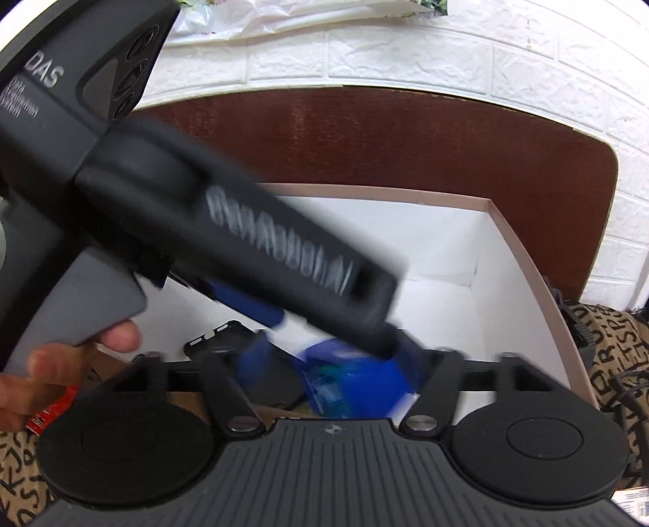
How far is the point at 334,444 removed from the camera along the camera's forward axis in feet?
0.168

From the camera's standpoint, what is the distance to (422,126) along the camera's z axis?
0.939 feet

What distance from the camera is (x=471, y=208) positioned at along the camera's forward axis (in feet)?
0.993

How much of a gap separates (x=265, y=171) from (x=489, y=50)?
12.25 inches

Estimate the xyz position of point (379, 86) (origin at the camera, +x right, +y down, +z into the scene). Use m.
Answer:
(0.053, -0.204, 0.302)

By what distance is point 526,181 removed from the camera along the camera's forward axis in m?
0.285

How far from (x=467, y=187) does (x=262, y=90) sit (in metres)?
0.254

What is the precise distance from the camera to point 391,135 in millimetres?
297

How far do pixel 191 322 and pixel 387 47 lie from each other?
1.234 feet

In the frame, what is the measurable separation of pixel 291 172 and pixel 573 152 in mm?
339

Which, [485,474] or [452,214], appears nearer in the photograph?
[485,474]

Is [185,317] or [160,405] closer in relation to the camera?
[160,405]

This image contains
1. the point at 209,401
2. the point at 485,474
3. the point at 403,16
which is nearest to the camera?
the point at 485,474

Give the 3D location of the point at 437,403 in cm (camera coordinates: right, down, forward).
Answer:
(2.5, 3.4, 6.5)

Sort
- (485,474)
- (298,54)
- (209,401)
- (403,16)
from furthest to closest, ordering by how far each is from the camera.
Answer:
(298,54)
(403,16)
(209,401)
(485,474)

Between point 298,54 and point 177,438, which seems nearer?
point 177,438

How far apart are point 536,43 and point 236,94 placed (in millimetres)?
376

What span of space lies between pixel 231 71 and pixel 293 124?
0.122 meters

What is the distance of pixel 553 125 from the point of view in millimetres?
248

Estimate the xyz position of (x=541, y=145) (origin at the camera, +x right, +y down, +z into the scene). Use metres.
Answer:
(0.233, -0.133, 0.262)

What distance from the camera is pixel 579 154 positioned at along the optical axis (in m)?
0.252

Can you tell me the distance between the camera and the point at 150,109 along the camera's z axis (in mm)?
324

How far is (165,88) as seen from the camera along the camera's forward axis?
32.8cm
